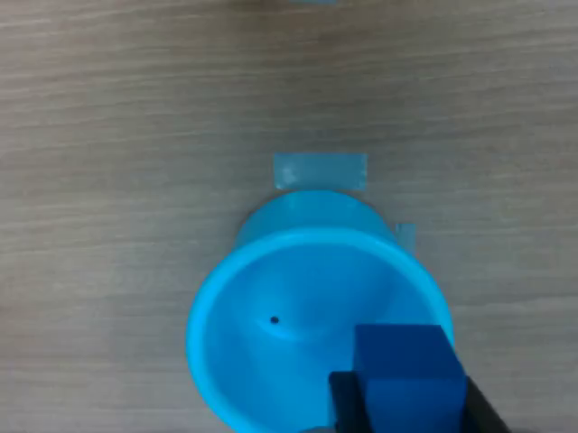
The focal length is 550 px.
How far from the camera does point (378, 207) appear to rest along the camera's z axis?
26.6 cm

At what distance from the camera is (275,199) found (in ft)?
0.858

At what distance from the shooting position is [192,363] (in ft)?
0.690

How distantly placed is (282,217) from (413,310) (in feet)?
0.215

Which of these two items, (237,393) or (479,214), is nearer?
(237,393)

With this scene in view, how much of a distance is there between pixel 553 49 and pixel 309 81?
105mm

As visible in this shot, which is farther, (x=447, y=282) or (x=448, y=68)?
(x=447, y=282)

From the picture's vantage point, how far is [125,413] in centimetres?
31.0

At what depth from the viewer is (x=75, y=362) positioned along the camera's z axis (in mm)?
299

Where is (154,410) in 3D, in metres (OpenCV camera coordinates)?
(-0.074, 0.107, 0.309)

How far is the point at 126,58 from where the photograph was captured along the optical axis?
0.803 ft

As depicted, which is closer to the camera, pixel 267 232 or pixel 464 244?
pixel 267 232

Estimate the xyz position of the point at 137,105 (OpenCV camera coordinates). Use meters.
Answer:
(-0.068, -0.051, 0.251)

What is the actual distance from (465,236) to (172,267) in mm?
146

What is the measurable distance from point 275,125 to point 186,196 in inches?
2.18

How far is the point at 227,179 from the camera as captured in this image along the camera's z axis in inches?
10.33

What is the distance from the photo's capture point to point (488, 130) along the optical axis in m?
0.252

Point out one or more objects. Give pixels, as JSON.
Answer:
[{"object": "blue cube", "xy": [405, 373]}]
